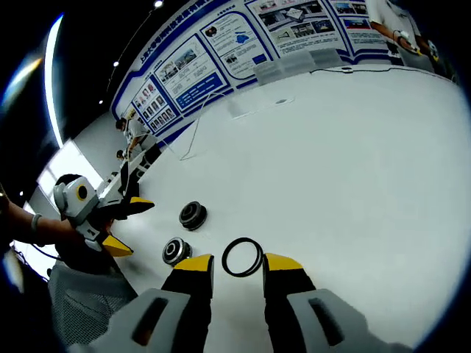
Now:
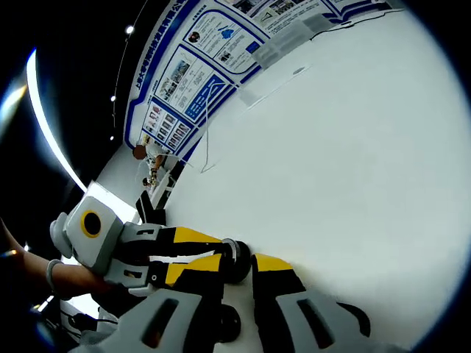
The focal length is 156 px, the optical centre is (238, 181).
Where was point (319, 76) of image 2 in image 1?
[293, 113]
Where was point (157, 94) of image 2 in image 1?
[157, 73]
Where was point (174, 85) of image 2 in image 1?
[175, 70]
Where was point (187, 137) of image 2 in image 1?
[170, 122]
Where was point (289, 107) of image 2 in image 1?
[260, 130]
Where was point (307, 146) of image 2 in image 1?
[259, 160]
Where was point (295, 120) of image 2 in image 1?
[259, 141]
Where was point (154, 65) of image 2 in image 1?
[165, 44]
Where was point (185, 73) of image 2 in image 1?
[189, 62]
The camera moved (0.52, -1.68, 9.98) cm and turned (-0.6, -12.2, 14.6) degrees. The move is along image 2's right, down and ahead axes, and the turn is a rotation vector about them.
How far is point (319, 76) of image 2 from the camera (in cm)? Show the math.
Match in image 1: (293, 113)
Lens distortion: too large to triangulate
Depth ~ 21.5 cm
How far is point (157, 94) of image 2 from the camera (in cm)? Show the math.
Match in image 1: (157, 73)
Lens distortion: too large to triangulate
Depth ~ 222.3 cm
